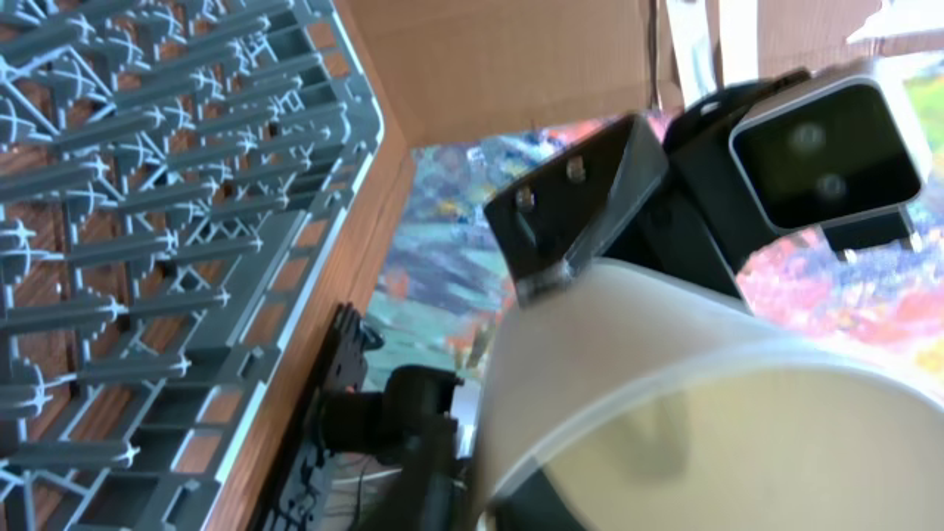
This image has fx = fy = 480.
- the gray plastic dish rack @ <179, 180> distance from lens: 38.5 centimetres
